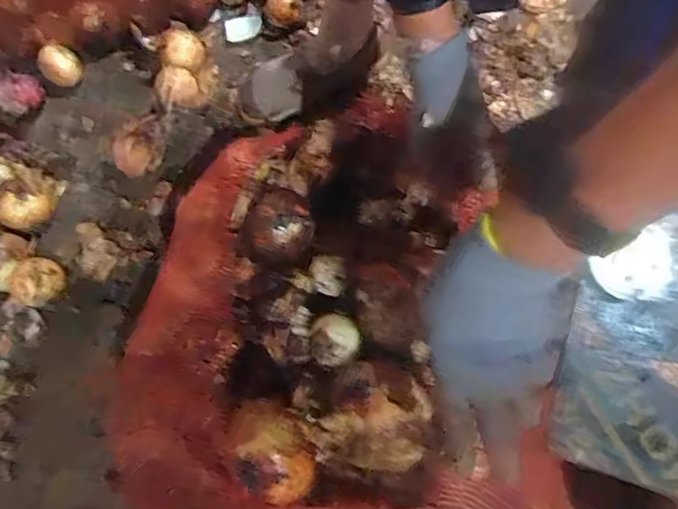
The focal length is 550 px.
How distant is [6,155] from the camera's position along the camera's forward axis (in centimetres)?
81.0

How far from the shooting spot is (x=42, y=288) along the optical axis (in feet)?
2.459

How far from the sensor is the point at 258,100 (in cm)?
82.6

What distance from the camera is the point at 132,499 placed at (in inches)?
21.06

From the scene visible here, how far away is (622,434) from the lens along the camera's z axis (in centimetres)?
39.5

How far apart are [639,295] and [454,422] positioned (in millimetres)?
181

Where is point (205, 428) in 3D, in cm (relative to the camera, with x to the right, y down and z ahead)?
(-12.9, 17.0, 55.6)

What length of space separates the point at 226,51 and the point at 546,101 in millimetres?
518

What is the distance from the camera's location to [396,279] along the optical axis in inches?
20.64

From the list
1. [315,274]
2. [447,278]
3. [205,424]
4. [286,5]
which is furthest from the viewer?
[286,5]

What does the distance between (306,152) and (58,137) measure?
0.452 m

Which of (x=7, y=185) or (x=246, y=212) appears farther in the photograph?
(x=7, y=185)

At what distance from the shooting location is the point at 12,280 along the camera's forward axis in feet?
2.385

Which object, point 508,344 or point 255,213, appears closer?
point 508,344

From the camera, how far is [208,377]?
0.599 metres

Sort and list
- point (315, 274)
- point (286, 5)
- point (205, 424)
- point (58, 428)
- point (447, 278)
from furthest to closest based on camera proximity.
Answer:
point (286, 5), point (58, 428), point (315, 274), point (205, 424), point (447, 278)

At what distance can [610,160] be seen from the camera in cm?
25.6

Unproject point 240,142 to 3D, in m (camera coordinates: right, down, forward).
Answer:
(-0.119, -0.137, 0.671)

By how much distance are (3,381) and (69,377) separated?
7.5cm

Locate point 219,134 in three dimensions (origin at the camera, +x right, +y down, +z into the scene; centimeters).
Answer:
(-18.4, -18.8, 85.9)

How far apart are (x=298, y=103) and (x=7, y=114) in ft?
1.429

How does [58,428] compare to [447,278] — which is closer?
[447,278]

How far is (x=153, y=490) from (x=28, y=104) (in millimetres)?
635
